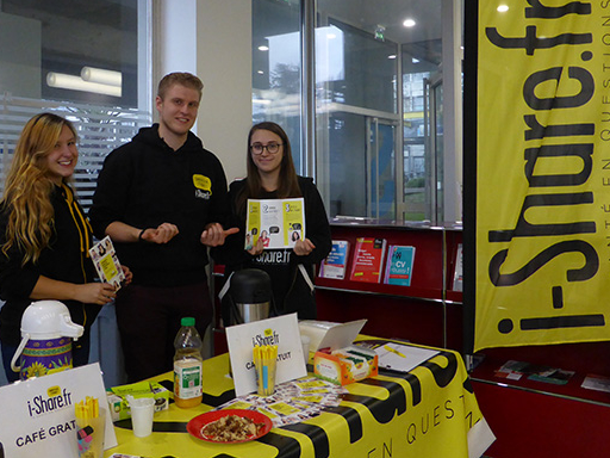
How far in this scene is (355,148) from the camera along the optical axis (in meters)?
5.08

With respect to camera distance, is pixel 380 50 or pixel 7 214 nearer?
pixel 7 214

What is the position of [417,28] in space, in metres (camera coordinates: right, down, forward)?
(0.91, -1.63, 4.68)

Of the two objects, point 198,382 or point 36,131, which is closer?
point 198,382

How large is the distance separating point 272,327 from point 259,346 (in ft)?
0.25

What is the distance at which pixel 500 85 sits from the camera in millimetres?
2837

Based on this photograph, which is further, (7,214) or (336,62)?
(336,62)

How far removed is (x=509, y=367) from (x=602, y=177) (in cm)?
111

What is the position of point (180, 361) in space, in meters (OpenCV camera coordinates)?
(-0.34, 0.36, 1.53)

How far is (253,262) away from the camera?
105 inches

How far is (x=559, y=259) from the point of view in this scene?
2800mm

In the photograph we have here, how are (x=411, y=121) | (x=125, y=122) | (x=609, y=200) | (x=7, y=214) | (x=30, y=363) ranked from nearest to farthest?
1. (x=30, y=363)
2. (x=7, y=214)
3. (x=609, y=200)
4. (x=125, y=122)
5. (x=411, y=121)

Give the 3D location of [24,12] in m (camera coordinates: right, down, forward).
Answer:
(-1.53, -1.18, 3.04)

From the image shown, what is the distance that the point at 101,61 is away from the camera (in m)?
3.44

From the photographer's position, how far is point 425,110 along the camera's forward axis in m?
4.66

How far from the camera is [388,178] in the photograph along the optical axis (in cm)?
498

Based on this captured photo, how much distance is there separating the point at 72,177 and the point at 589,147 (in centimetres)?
231

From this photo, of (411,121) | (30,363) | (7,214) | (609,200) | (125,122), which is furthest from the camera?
(411,121)

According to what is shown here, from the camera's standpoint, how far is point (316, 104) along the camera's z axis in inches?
195

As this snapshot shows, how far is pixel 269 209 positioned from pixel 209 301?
0.50 m

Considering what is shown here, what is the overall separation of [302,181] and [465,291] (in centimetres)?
98

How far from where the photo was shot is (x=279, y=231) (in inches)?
98.2

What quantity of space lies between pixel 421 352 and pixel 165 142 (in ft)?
4.54
